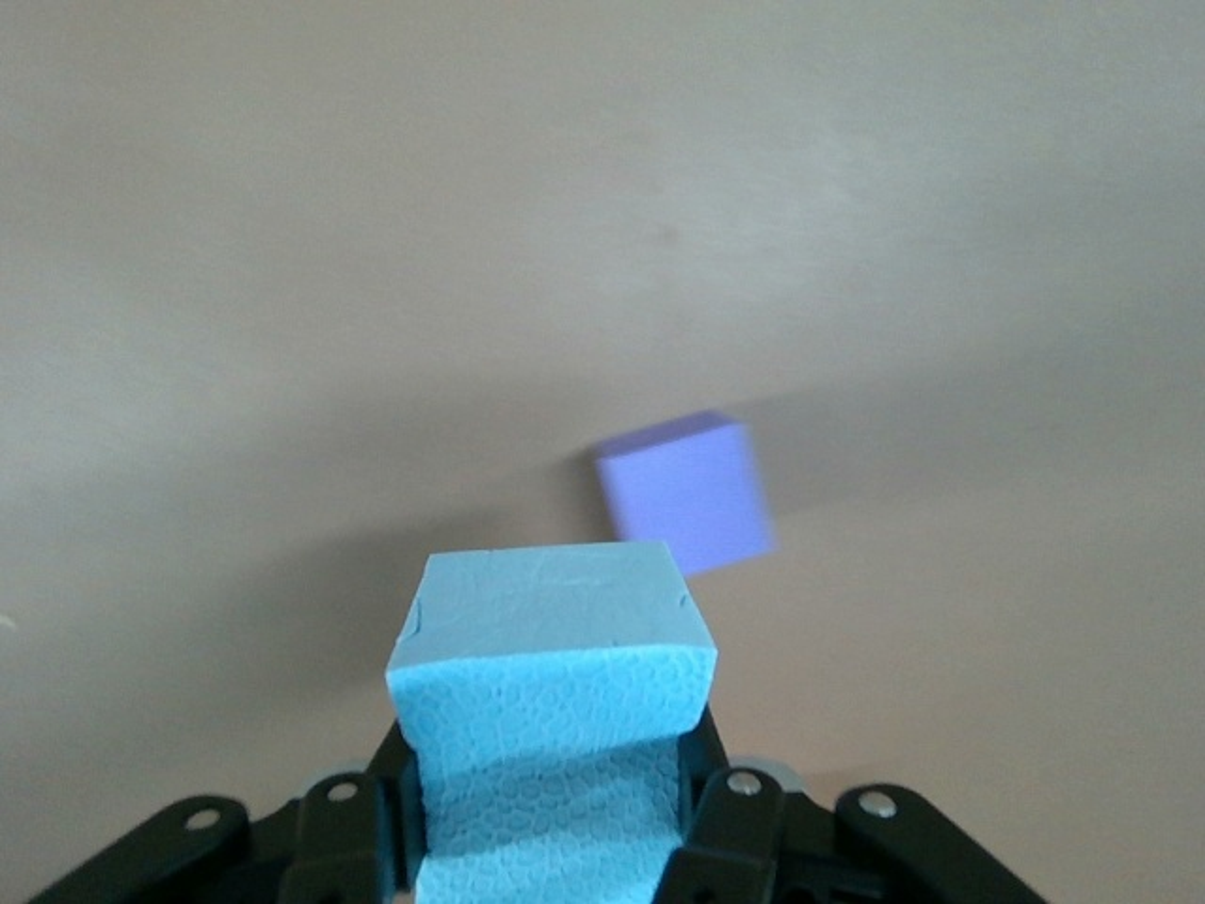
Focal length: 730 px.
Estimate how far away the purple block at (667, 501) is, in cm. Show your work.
Real span ≈ 6.7 cm
Edges: (611, 518), (759, 476)
Span in pixels = √((759 - 611)² + (518 - 476)²) = 154 px
Depth = focal length · real span / span in pixels = 730 · 6.7 / 154 = 31.8 cm
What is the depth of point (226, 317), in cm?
34.2
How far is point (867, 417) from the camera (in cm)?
37.6
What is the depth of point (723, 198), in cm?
35.2
